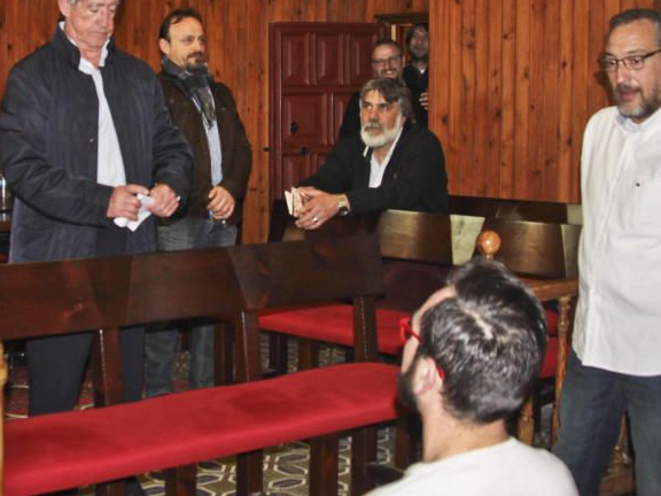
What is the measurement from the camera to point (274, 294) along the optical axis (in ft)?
12.4

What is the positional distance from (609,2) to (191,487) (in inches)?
187

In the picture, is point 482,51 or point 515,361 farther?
point 482,51

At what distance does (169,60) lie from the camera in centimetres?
537

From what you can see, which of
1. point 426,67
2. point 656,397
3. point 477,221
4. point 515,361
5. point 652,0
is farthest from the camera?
point 426,67

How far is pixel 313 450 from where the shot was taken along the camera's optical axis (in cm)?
352

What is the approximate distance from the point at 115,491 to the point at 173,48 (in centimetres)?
249

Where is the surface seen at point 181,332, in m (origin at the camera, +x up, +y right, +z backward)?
(-0.47, -0.83, -6.62)

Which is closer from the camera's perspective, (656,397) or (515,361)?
(515,361)

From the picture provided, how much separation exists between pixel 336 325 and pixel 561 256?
87 cm

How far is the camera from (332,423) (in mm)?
3243

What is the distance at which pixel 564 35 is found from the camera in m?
7.17

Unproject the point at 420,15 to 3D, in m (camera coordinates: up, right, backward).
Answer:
(1.96, 0.76, -10.00)

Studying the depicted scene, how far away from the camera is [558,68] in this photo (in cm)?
722

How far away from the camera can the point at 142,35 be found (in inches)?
407

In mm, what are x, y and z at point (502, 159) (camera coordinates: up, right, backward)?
(563, 1079, -7548)

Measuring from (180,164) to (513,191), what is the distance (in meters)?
4.00

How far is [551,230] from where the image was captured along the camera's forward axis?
445 cm

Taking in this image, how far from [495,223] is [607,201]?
4.21 ft

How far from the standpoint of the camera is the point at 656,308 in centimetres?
321

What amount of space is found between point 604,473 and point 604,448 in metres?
0.53

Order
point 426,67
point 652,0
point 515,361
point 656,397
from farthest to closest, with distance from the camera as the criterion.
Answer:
point 426,67 → point 652,0 → point 656,397 → point 515,361

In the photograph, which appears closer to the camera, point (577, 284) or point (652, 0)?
point (577, 284)
